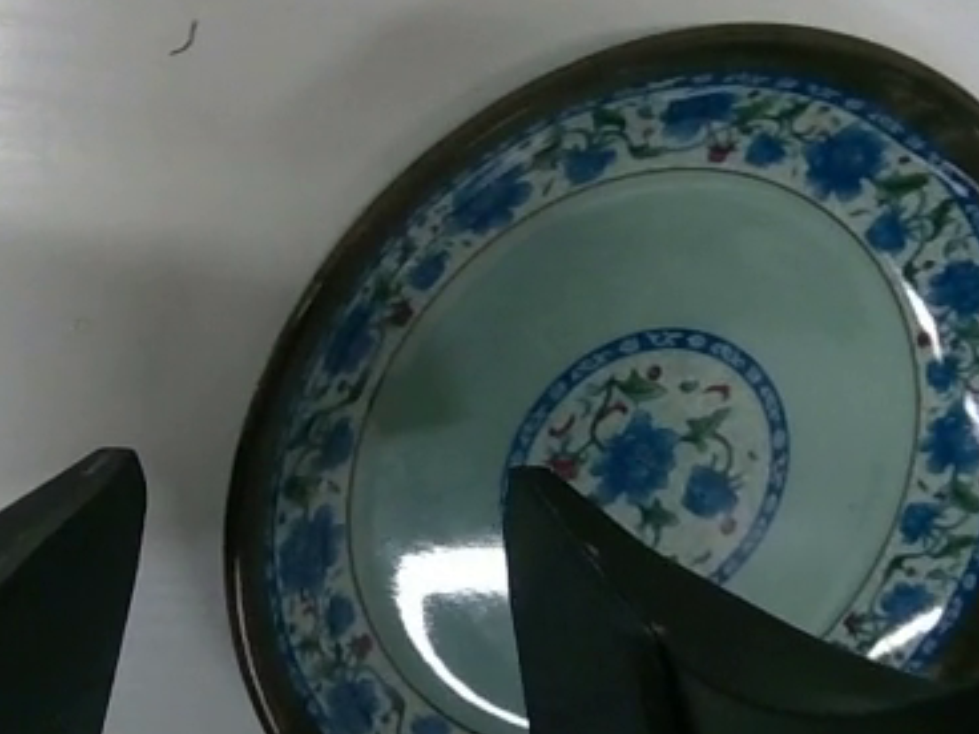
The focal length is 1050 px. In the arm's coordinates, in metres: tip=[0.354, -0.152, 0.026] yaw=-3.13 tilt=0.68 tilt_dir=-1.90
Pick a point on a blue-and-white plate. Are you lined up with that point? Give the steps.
Blue-and-white plate: pixel (740, 275)
Where the gripper would land if lowered vertically: (309, 468)
Error right in the image ≈ 0.072 m
Error up in the image ≈ 0.025 m
Image right, in the arm's axes = (cos(yaw), sin(yaw)) = (cos(-3.13), sin(-3.13)) = (-1.000, -0.012)
Image up, in the arm's axes = (-sin(yaw), cos(yaw)) = (0.012, -1.000)
Move = error right · image right + error up · image up = 0.072 · (-1.000, -0.012) + 0.025 · (0.012, -1.000) = (-0.072, -0.026) m
Goal = tip + move = (0.354, -0.152) + (-0.072, -0.026) = (0.282, -0.178) m
Length of the move = √((-0.072)² + (-0.026)²) = 0.077 m
Lined up (within 0.02 m)? 0.077 ≥ 0.02, so no
